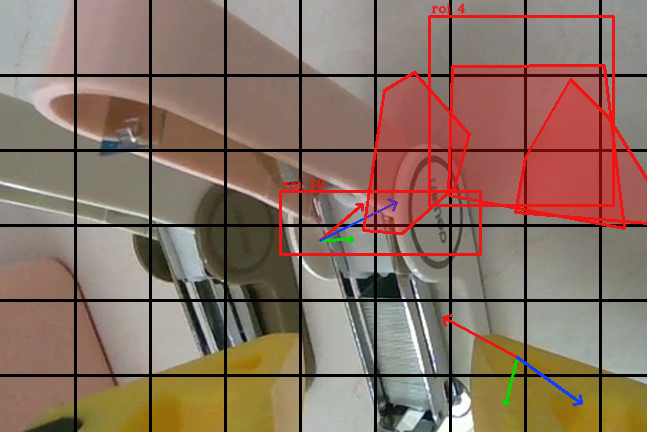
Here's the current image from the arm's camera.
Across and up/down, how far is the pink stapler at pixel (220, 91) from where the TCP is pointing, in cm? 2.0 centimeters to the left and 5.0 centimeters up
